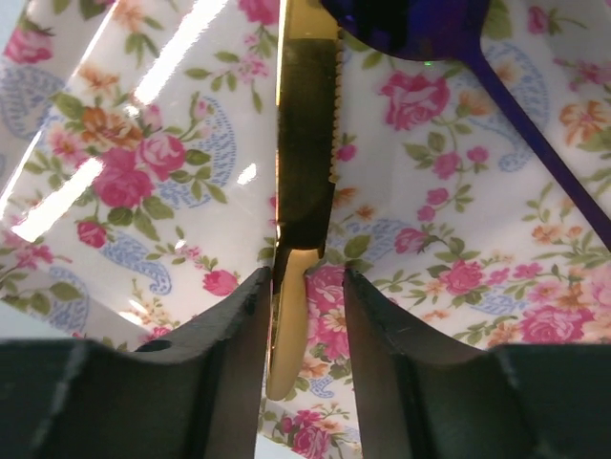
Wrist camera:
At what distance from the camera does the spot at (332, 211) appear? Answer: 13.4 centimetres
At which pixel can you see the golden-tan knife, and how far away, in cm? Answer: (305, 143), 11.4 centimetres
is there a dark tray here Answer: no
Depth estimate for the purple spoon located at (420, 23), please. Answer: 9.3 centimetres
